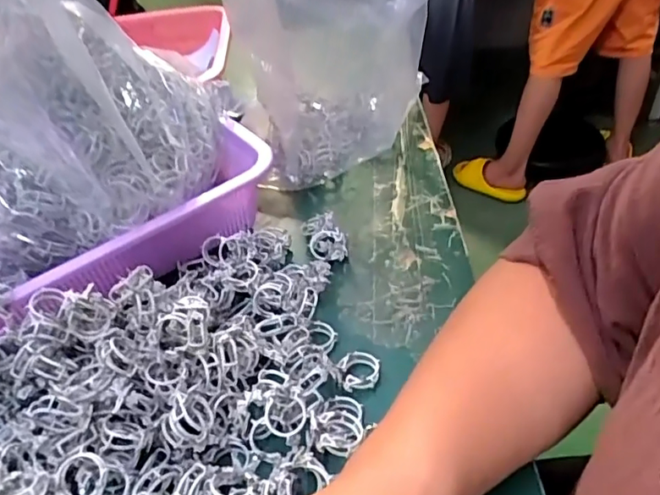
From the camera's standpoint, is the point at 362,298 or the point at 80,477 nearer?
the point at 80,477

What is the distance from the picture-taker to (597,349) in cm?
28.6

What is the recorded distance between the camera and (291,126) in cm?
49.9

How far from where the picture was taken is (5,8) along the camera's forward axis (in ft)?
1.276

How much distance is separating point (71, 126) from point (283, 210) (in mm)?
185

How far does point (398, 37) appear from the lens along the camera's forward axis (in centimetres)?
46.3

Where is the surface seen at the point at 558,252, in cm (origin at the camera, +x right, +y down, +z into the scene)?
(12.2, 0.3, 28.9)

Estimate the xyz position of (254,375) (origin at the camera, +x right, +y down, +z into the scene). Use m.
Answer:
(-0.048, 0.081, 0.345)

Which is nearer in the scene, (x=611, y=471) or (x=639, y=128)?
(x=611, y=471)

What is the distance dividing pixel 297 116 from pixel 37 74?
0.220 m

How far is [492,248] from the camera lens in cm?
156.9

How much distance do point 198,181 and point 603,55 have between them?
1517mm

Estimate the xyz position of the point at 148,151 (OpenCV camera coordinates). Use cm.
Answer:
(-14.3, -7.5, 42.8)

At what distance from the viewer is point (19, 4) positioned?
1.256 ft

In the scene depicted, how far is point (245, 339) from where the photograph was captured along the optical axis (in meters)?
0.347

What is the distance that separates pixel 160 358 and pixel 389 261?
194 millimetres

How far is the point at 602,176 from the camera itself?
0.298 metres

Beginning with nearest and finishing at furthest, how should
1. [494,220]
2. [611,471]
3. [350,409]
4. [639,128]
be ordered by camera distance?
1. [611,471]
2. [350,409]
3. [494,220]
4. [639,128]

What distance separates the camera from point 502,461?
10.52 inches

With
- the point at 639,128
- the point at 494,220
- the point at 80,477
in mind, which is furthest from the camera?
the point at 639,128

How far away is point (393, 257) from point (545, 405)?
181 mm

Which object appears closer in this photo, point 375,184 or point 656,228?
point 656,228

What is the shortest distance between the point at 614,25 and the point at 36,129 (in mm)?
1605
